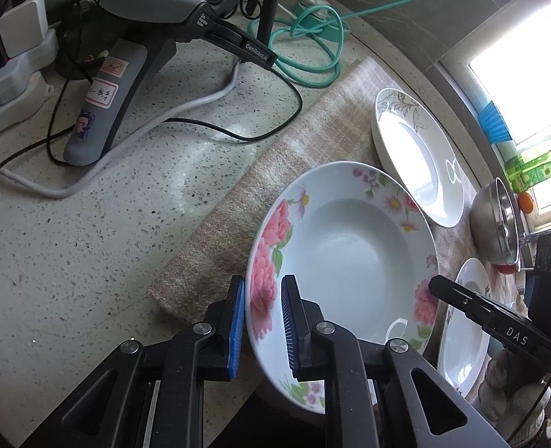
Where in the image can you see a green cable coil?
(307, 49)

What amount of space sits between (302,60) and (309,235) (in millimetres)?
265

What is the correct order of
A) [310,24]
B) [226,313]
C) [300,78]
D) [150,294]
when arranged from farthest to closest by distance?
[310,24] > [300,78] > [150,294] > [226,313]

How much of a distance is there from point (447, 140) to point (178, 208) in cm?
35.5

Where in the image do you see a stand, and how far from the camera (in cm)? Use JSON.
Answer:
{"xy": [131, 57], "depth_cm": 10.9}

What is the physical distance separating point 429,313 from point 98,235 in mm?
276

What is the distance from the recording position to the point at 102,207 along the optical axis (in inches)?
5.75

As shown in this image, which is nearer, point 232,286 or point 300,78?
point 232,286

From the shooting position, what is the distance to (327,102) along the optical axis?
0.21m

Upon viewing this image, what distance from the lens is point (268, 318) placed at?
0.12 m

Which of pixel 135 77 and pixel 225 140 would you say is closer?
pixel 135 77

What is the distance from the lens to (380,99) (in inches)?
9.05

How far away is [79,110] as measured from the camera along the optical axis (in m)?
0.15

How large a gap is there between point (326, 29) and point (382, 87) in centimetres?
15.3

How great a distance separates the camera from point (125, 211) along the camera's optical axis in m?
0.15

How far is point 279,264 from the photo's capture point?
142 mm

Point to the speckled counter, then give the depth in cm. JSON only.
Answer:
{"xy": [72, 254], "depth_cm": 12.8}

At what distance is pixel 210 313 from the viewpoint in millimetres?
91

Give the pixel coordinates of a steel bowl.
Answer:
(497, 222)

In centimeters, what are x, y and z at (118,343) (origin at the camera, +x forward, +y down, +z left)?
(12.7, 8.5, 10.9)

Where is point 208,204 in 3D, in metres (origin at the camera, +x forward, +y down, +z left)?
(0.181, -0.015, 0.051)
